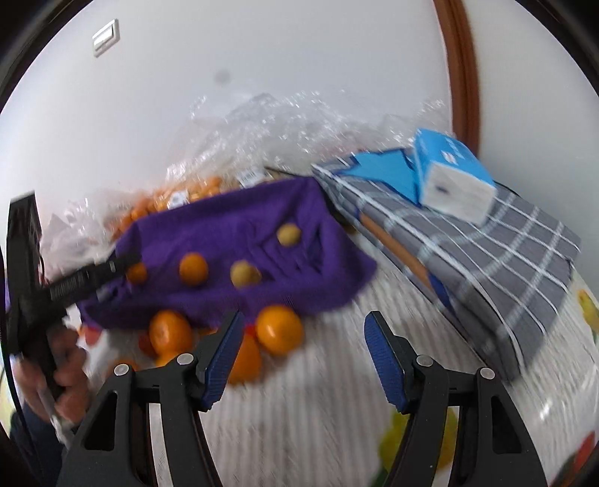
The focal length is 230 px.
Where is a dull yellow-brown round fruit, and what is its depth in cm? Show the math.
Pixel: (290, 234)
Edge pixels: (280, 226), (297, 243)
Span in the image = sqrt((297 - 280)^2 + (243 - 226)^2) = 24 px
Real span: about 2.6 cm
Distance from the camera = focal length * real span / span in the image = 230 * 2.6 / 24 = 24.9 cm
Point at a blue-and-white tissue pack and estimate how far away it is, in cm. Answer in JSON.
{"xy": [454, 185], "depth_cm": 19.7}
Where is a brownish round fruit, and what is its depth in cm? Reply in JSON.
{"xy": [192, 266], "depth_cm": 21.5}
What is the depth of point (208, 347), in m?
0.080
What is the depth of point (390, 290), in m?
0.189
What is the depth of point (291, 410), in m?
0.127
